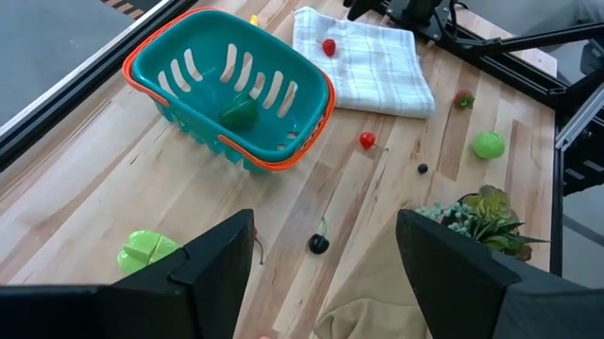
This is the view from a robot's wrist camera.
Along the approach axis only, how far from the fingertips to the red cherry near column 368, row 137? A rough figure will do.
Approx. 38 centimetres.
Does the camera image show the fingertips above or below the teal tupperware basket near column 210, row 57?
Below.
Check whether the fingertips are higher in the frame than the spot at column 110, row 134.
No.
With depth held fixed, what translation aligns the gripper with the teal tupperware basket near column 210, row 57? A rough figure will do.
Left: 15 centimetres, then up: 6 centimetres.
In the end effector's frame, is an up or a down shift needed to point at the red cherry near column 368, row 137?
Down.
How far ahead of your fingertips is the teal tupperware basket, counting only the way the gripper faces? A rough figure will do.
Approx. 38 centimetres.
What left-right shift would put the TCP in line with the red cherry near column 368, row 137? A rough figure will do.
Right: 9 centimetres.
